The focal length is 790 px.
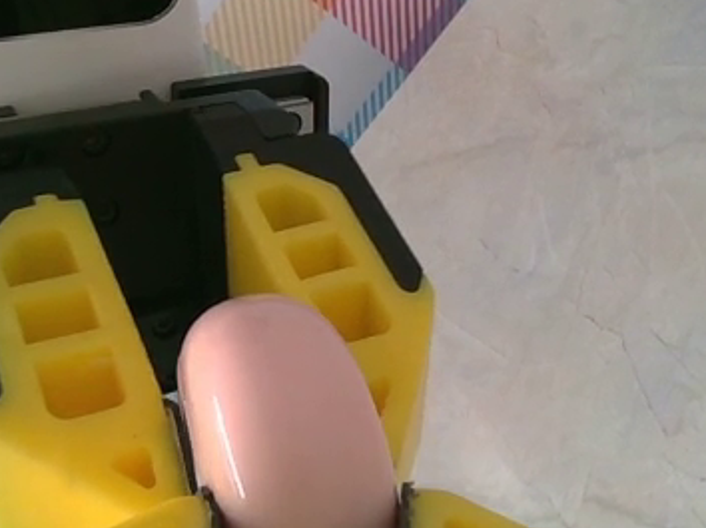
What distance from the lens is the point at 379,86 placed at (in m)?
0.77

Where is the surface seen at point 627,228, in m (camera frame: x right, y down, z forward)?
(0.152, -0.020, 0.447)

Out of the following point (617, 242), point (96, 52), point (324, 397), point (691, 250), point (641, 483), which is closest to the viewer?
point (324, 397)

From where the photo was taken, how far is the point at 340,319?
0.12m

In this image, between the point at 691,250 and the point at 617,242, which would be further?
the point at 617,242

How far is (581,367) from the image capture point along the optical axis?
429 mm

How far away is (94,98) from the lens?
0.15 metres

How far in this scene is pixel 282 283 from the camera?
0.401ft

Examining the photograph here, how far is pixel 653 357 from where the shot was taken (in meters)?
0.40

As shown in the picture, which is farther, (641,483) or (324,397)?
(641,483)

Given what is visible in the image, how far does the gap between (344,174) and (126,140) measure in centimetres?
4.2

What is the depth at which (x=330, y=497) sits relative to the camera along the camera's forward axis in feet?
0.26

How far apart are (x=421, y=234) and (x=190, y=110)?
0.45 meters

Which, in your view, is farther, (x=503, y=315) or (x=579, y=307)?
(x=503, y=315)

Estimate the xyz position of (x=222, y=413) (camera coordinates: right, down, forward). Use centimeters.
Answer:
(-1.4, 1.6, 8.6)

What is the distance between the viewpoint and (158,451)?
10.0 centimetres

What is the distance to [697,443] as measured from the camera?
36.4cm

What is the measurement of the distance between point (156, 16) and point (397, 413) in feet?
0.26

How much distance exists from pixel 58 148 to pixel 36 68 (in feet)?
0.05

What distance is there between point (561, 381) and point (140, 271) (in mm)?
323

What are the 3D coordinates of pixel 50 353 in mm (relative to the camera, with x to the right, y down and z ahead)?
(-42, 12, 106)

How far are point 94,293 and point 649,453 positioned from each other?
0.33 m

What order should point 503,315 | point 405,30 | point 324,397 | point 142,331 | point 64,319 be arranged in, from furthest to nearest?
point 405,30
point 503,315
point 142,331
point 64,319
point 324,397
